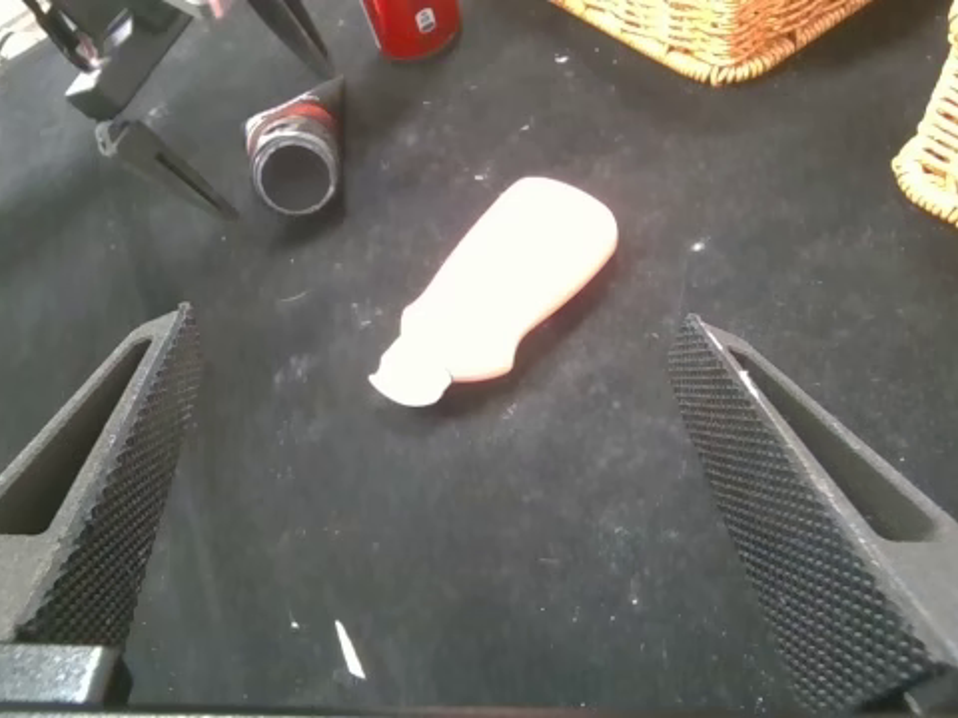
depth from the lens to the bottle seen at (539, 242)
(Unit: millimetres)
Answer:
Maybe 270 millimetres.
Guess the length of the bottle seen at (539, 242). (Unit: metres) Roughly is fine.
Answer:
I'd say 0.12 metres.
